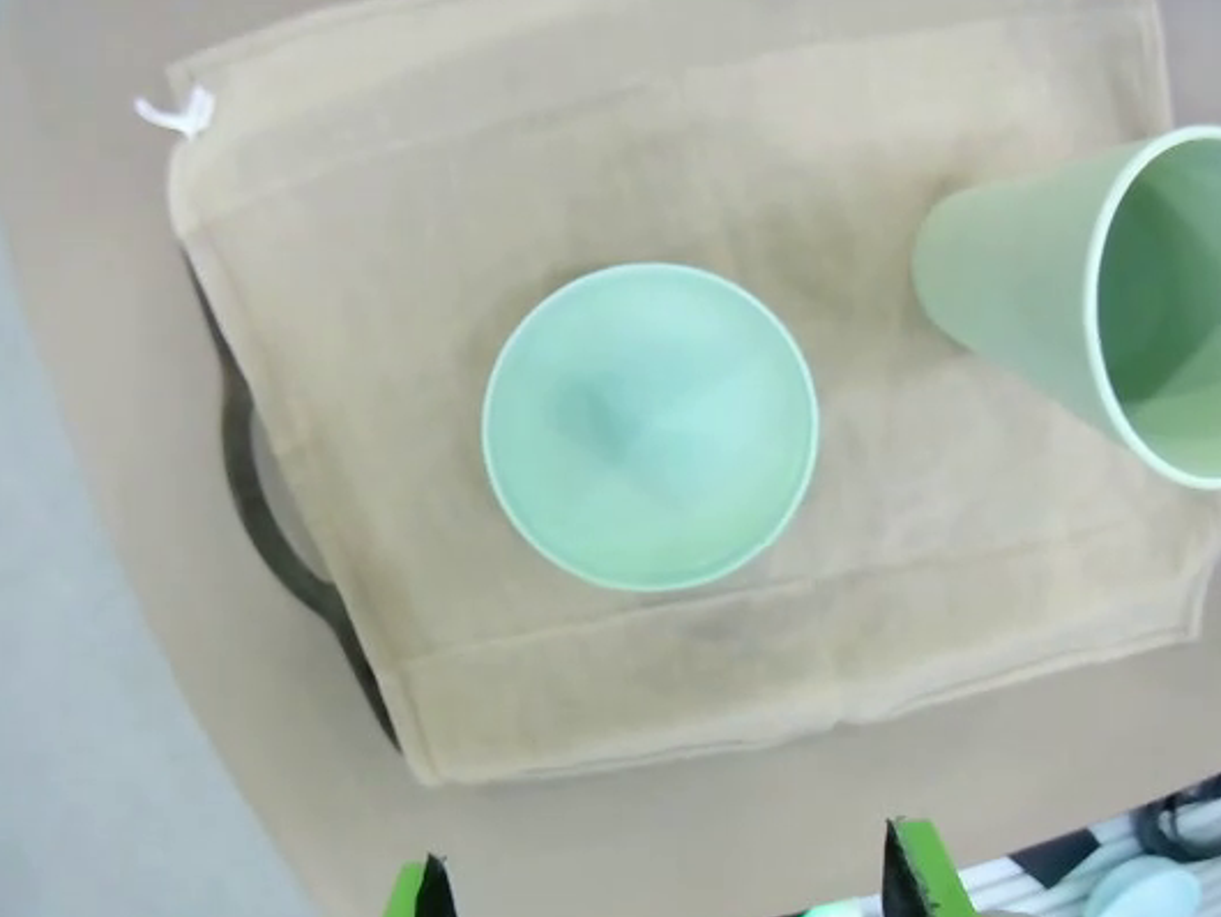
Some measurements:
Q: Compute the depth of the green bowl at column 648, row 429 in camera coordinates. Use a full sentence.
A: Seen from the camera, the green bowl at column 648, row 429 lies at a depth of 30.9 cm.
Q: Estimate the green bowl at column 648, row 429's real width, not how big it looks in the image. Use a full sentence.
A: The green bowl at column 648, row 429 is approximately 12.4 cm in width.
